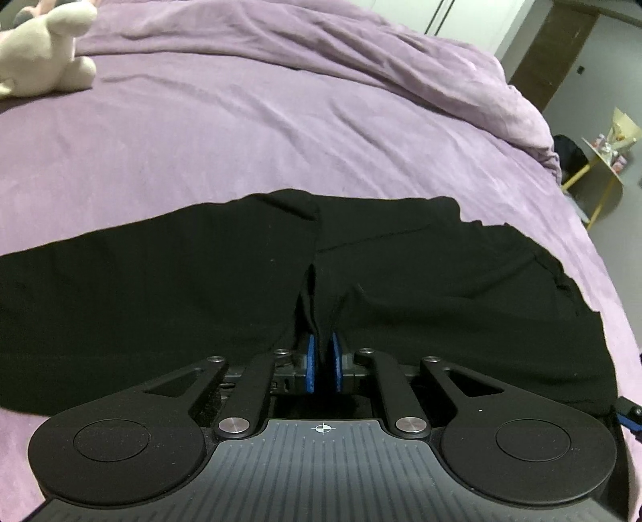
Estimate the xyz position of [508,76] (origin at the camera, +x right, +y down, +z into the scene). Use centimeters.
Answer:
(222.4, -224.1, 252.5)

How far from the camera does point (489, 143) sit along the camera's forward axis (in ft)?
1.853

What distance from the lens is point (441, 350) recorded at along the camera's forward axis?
6.72 inches

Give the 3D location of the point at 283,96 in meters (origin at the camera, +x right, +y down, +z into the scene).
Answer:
(-0.054, -0.235, 0.372)

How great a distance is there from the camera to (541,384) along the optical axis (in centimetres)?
17.4

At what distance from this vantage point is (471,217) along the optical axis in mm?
319

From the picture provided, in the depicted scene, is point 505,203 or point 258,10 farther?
point 258,10

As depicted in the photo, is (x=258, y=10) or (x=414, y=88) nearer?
(x=258, y=10)

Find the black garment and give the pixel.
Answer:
(225, 289)

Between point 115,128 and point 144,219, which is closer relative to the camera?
point 144,219

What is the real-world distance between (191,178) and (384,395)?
8.72 inches

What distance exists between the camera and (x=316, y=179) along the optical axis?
0.269 meters

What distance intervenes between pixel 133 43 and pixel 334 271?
0.602 meters

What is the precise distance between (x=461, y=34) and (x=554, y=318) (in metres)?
1.910

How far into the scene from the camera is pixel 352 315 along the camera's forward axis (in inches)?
6.62

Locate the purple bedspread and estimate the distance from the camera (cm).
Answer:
(241,141), 27.6 cm

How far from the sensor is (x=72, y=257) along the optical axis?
0.472 ft

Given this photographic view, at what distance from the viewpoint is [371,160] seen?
0.319m

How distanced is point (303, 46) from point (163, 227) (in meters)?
0.511
